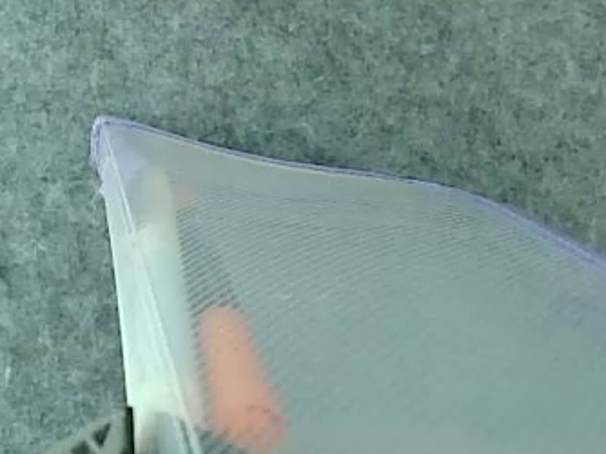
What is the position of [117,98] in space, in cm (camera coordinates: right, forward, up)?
(-6.1, 26.7, 4.2)

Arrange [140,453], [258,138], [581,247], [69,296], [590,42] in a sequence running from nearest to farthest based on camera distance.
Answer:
[140,453], [69,296], [258,138], [581,247], [590,42]

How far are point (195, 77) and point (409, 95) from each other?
76 millimetres

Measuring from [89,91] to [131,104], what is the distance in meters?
0.014

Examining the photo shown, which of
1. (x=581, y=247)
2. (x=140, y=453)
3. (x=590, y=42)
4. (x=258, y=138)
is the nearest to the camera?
(x=140, y=453)

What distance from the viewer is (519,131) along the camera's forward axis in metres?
0.308

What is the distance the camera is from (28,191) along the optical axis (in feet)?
0.835

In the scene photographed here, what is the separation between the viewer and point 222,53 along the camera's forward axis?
0.279m

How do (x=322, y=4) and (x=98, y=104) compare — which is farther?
(x=322, y=4)

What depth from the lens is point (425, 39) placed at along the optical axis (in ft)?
0.988

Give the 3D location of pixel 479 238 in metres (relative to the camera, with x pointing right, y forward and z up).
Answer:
(0.054, 0.261, -0.004)

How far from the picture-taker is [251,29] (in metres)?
0.283

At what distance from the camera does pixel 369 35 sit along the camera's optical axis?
295mm

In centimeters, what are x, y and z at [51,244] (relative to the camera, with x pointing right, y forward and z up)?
(-8.0, 25.5, -0.5)

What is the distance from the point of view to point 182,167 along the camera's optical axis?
245 millimetres

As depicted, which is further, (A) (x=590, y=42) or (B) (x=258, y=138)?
(A) (x=590, y=42)

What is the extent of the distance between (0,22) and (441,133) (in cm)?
15.3

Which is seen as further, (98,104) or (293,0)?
(293,0)

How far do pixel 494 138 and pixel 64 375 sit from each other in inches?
6.72

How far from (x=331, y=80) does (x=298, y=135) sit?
2.2cm

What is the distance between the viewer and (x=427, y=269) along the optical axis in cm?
23.2

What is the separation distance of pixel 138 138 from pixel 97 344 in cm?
6.7

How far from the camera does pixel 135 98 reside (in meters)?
0.268
